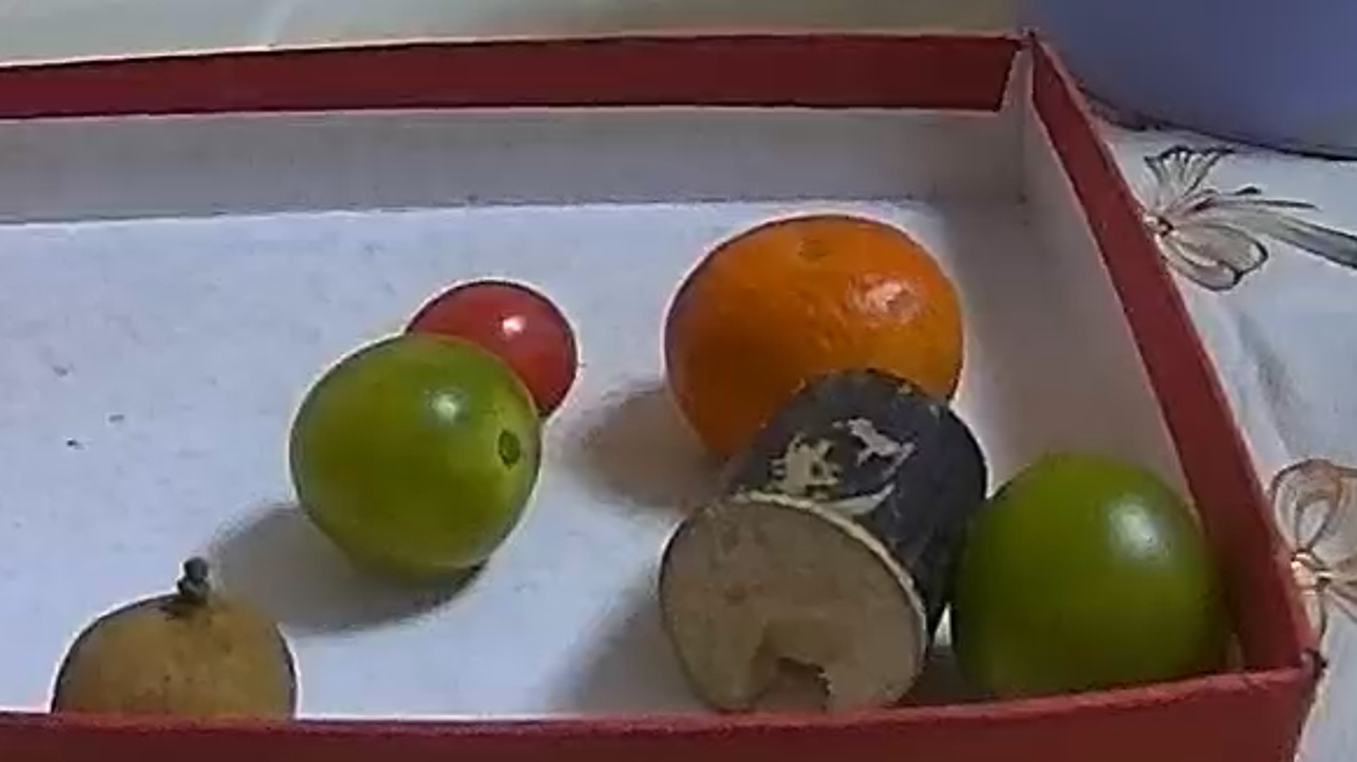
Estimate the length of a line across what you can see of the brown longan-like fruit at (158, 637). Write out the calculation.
Physical size ≈ 2.5 cm
Edge pixels: (81, 633), (286, 644)
Size in pixels = √((286 − 81)² + (644 − 633)²) = 205 px
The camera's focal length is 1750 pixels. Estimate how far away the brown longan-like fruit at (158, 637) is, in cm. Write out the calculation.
Distance = focal length × physical size / size in pixels = 1750 × 2.5 / 205 = 21.3 cm
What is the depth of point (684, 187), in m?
0.34
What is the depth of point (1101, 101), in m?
0.39
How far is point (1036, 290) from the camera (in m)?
0.30
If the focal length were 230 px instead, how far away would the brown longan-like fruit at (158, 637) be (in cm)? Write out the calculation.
Distance = focal length × physical size / size in pixels = 230 × 2.5 / 205 = 2.8 cm
